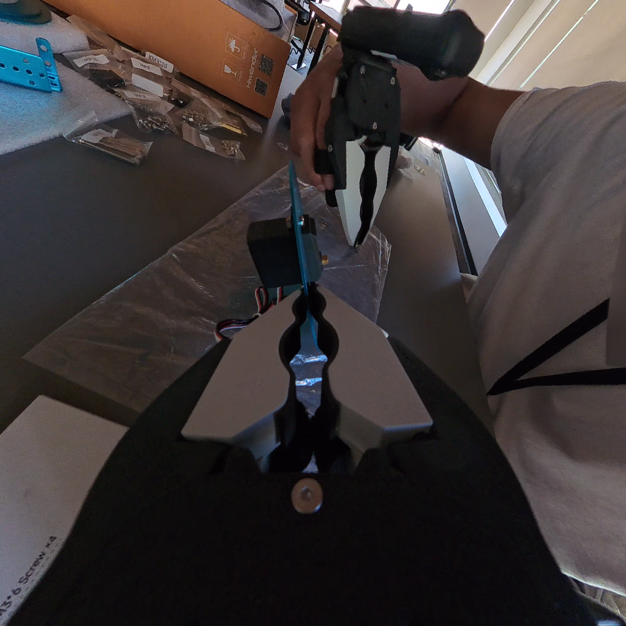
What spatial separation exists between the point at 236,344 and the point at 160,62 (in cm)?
41.9

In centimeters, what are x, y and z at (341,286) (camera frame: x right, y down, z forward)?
(2.8, -2.6, 25.9)

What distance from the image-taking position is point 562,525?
24.0 cm

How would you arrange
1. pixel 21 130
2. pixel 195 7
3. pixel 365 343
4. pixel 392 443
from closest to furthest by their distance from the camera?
pixel 392 443 < pixel 365 343 < pixel 21 130 < pixel 195 7

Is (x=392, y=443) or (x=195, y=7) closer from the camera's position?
(x=392, y=443)

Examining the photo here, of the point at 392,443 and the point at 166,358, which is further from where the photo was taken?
the point at 166,358

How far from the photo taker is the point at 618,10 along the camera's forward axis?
230.4 cm

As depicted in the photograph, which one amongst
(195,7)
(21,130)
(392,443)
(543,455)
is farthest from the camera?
(195,7)

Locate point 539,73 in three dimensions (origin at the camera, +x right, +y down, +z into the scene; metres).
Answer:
(2.563, -2.714, 2.977)

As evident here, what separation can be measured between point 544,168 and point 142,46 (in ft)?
1.67

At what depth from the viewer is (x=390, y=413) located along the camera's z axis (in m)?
0.07

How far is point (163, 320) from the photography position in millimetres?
164

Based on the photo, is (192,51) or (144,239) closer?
(144,239)

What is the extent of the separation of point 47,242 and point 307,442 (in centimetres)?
20.0

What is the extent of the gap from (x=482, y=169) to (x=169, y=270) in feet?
13.79

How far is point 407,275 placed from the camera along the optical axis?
329 millimetres

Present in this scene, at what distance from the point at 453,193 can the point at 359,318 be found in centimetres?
413.2

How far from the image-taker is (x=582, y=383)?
0.23 metres

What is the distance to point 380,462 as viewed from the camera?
0.06 m

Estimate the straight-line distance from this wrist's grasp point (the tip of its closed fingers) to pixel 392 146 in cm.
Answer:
22.0

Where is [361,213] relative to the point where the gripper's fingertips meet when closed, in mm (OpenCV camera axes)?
(53, -96, 140)

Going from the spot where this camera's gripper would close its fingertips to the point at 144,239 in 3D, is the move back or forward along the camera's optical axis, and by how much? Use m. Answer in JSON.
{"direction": "forward", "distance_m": 0.036}

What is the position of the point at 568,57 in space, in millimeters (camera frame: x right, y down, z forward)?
(2568, -2561, 2637)

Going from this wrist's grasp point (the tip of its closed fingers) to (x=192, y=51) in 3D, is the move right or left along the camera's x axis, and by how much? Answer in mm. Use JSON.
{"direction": "left", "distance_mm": 151}

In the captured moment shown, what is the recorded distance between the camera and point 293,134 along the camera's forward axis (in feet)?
0.87

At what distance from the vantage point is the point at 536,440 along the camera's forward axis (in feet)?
0.84

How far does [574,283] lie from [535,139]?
0.601 ft
